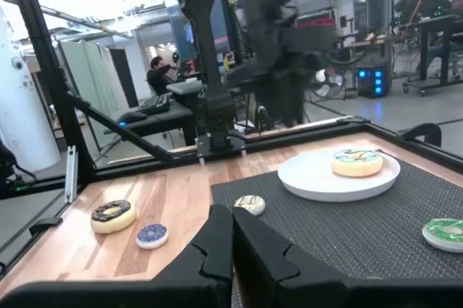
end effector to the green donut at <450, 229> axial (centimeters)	18.4
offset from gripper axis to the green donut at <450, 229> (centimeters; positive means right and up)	25.9, -12.3
